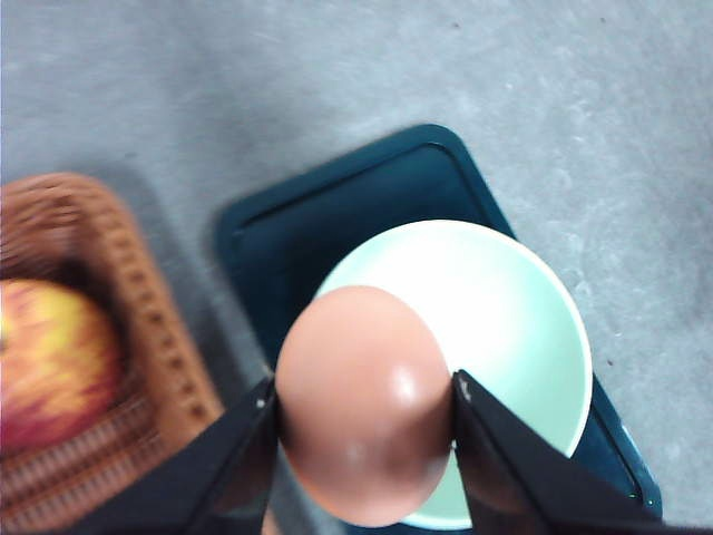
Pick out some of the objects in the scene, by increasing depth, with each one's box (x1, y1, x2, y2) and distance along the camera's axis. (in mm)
1. red yellow apple: [0, 279, 120, 453], 203 mm
2. brown wicker basket: [0, 173, 223, 533], 242 mm
3. dark blue tray: [216, 125, 662, 517], 293 mm

